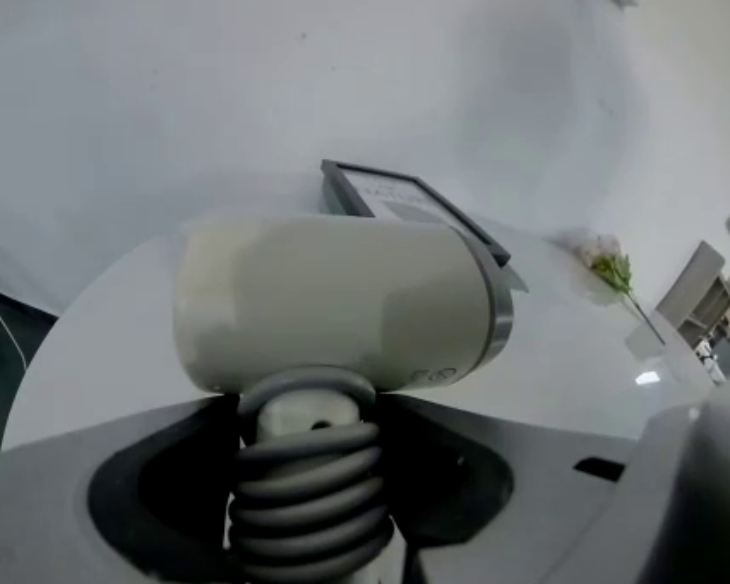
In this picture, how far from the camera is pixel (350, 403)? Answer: 8.6 cm
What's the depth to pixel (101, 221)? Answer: 39.1 cm
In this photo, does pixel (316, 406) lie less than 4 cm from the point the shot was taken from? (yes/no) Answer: no
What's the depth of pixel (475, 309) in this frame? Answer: 9.4 cm
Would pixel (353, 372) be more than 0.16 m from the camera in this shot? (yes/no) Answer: no
